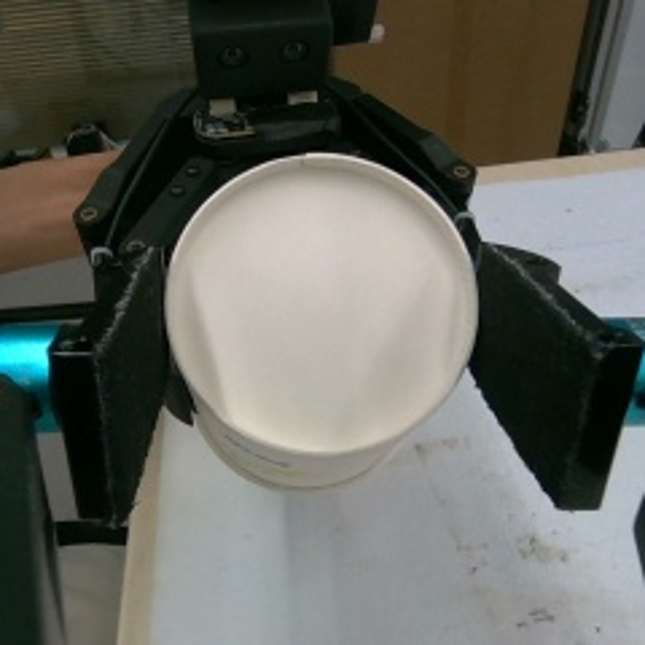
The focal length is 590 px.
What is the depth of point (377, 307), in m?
0.102
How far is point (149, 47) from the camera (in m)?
2.275
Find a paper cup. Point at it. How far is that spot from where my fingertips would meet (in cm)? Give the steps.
Where the fingertips would meet: at (319, 356), depth ~ 11.2 cm
Paper cup: at (323, 305), depth ~ 10.2 cm
Ahead = object depth - fingertip depth = 10.2 - 11.2 = -1.0 cm
Right of the fingertips ~ 0.0 cm
Down from the fingertips ~ -0.9 cm
Distance = sqrt(ahead**2 + right**2 + down**2) = sqrt((-1.0)**2 + 0.0**2 + (-0.9)**2) = 1.3 cm
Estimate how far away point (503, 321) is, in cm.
9.7
